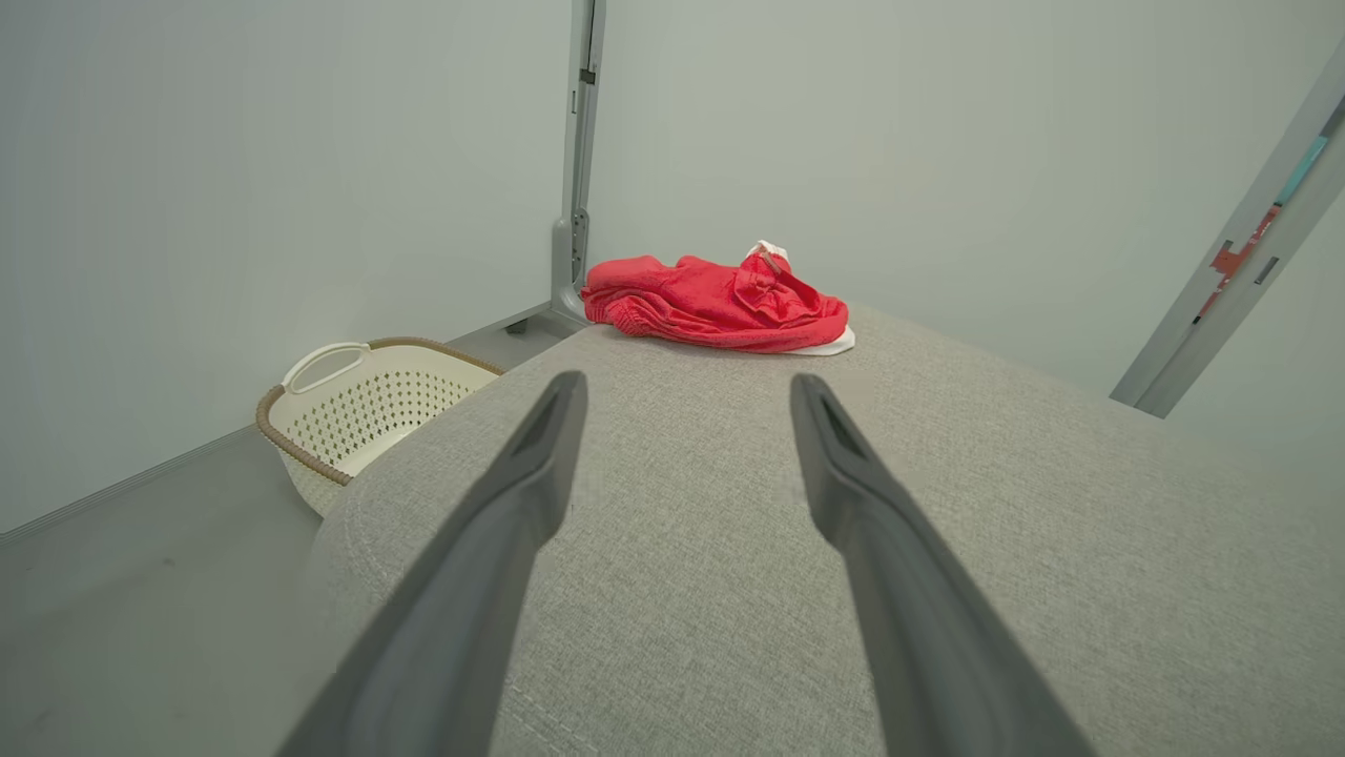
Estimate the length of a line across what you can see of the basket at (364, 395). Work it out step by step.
Physical size ~ 25.0 cm
Endpoints: (283, 461), (433, 341)
Size in the image = sqrt((433 - 283)**2 + (461 - 341)**2) = 192 px
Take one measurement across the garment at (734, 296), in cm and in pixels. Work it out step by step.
Physical size ~ 23.4 cm
Endpoints: (582, 289), (841, 301)
Size in the image = sqrt((841 - 582)**2 + (301 - 289)**2) = 259 px
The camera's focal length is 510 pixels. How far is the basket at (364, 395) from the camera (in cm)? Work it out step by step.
Depth = focal length * physical size / size in the image = 510 * 25.0 / 192 = 66.4 cm
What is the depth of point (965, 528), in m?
0.281
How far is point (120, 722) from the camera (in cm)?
42.0
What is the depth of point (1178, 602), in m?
0.254
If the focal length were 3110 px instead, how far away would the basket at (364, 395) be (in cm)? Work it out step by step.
Depth = focal length * physical size / size in the image = 3110 * 25.0 / 192 = 404.9 cm
